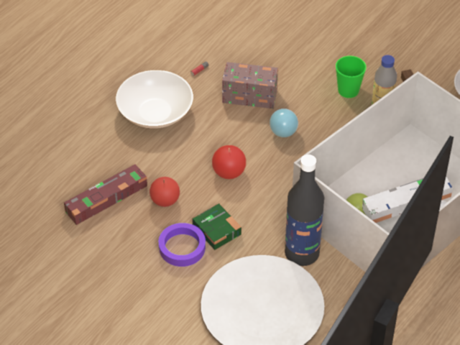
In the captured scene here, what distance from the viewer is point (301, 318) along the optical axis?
8.704 ft

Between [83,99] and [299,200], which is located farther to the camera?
[83,99]

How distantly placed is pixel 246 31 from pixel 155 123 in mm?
389

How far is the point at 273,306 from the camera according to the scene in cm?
267.6

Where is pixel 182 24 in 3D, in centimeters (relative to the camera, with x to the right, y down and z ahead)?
(-12.0, -37.6, 324.9)

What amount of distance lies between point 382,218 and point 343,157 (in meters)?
0.191

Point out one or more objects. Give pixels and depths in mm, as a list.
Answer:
- bottle (384, 78): 2950 mm

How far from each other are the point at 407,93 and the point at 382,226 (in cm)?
32.2

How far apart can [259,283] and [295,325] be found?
0.132 meters

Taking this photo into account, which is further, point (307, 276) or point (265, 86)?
point (265, 86)

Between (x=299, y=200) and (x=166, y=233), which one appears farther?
(x=166, y=233)

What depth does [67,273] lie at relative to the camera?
273.7 cm

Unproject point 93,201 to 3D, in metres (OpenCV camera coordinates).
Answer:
(-0.301, 0.064, 2.822)

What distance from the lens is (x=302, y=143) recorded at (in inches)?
117.44

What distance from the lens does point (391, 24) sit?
3.251 meters

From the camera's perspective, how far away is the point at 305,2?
330.4cm

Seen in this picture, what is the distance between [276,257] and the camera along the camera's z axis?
274.4cm

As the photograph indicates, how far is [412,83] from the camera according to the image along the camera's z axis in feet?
9.528
